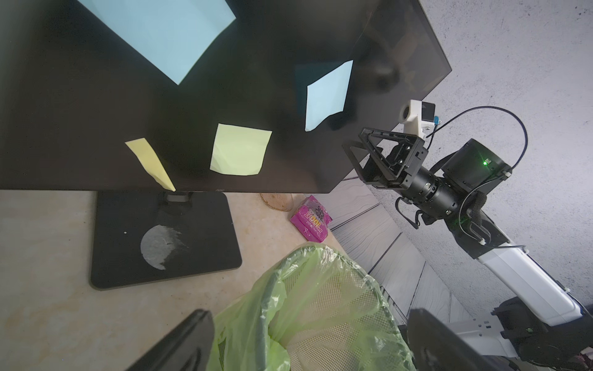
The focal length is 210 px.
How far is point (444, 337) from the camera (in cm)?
7.1
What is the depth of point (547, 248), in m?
0.584
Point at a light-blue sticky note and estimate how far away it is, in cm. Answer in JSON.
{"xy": [171, 28], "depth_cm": 16.8}
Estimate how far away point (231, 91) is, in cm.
23.1
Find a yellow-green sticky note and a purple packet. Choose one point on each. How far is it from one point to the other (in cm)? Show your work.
Yellow-green sticky note: pixel (239, 143), depth ≈ 29.4 cm
Purple packet: pixel (311, 219), depth ≈ 68.5 cm
Gap in the image plane ≈ 19.2 cm
Depth gap = 68.5 - 29.4 = 39.1 cm
Total distance = √(gap in the image plane² + depth gap²) = √(19.2² + 39.1²) = 43.6 cm
